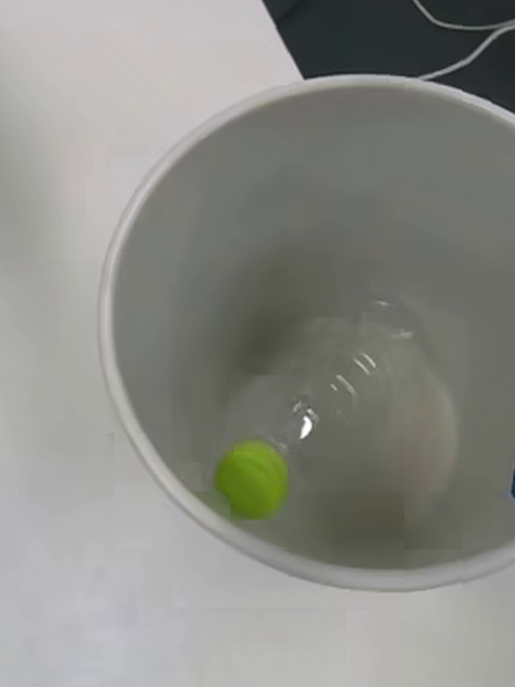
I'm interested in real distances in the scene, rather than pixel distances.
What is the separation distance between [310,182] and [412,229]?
6.8cm

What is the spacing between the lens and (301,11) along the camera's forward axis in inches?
60.91

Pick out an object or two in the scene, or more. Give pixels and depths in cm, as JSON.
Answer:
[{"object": "plastic bottle", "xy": [330, 408], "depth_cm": 49.1}, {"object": "gray bin", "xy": [171, 225], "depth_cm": 31.3}]

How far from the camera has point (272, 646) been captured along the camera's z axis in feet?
1.459

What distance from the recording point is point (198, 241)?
0.342 metres

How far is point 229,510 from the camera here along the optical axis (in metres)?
0.310

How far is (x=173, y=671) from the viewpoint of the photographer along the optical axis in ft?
1.455

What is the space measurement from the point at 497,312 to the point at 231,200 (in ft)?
0.504

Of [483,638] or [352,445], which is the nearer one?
[483,638]

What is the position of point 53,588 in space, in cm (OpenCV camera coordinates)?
(-12.8, 15.2, 46.2)

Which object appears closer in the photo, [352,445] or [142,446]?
[142,446]

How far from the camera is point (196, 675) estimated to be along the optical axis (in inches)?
17.40

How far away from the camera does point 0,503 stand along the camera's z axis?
48.1 centimetres

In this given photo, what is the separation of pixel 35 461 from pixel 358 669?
0.242 meters

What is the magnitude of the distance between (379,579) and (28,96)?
1.688 feet

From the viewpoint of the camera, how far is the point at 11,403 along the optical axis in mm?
503

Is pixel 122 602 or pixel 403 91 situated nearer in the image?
pixel 403 91

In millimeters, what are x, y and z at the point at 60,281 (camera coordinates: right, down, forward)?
(-148, -47, 533)
